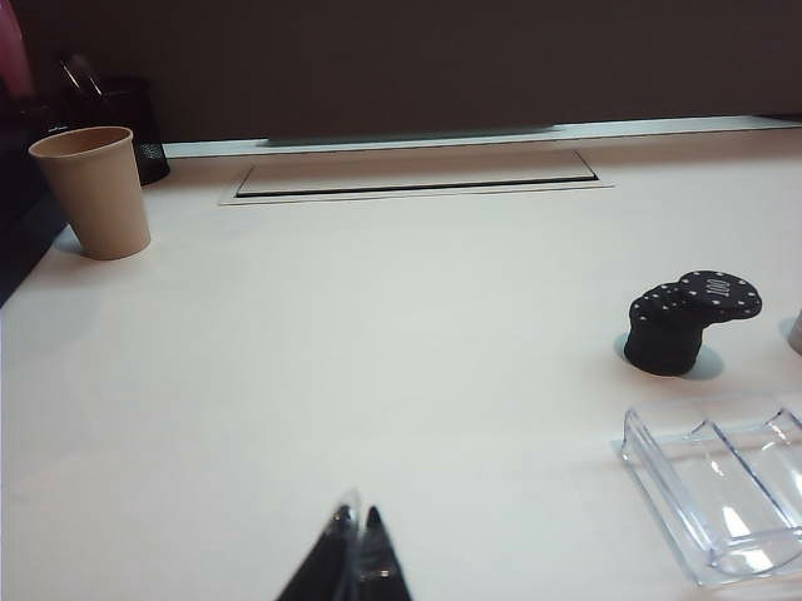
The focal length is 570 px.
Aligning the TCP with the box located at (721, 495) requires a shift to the right.
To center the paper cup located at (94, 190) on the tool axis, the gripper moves 24 centimeters to the left and 6 centimeters down.
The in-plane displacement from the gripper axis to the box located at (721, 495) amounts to 15 centimeters to the right and 12 centimeters down.
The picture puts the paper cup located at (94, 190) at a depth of 44 centimeters.
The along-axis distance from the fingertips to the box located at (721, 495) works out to 12 centimeters.
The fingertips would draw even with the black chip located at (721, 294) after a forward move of 20 centimeters.
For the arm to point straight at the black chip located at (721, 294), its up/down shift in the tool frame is 6 centimeters down.
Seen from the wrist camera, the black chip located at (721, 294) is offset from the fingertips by 17 centimeters to the right.
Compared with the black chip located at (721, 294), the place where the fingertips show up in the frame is lower.
